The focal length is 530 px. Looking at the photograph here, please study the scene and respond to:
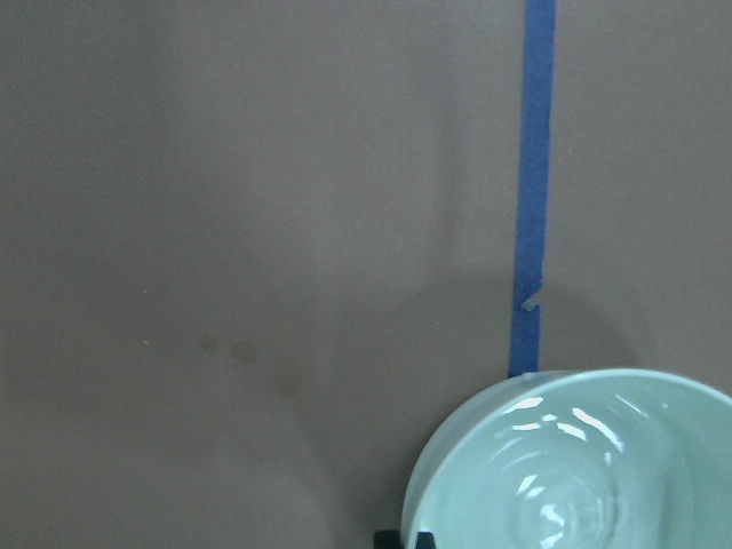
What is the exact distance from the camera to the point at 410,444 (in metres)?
0.179

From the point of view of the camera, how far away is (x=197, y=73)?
0.162 m

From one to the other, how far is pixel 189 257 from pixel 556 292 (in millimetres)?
120

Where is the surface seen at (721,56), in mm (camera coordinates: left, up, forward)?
(-116, 72, 172)

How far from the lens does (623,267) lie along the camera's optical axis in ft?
0.583

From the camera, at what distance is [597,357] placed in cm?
18.1

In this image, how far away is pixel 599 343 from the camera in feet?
0.591

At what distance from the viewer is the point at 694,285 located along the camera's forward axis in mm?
180

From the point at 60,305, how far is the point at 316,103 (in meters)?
0.102

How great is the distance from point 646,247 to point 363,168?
0.098 meters

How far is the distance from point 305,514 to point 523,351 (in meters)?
0.091

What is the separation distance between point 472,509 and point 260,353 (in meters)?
0.089

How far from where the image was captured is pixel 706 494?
17.3 cm

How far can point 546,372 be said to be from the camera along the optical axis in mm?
180

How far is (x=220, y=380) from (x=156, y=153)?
0.243ft

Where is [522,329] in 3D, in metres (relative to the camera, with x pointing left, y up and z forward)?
(-0.052, -0.018, 0.178)

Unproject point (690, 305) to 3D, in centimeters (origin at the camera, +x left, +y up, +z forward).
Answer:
(-11.1, -1.0, 18.1)

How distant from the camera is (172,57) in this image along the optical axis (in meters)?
0.161
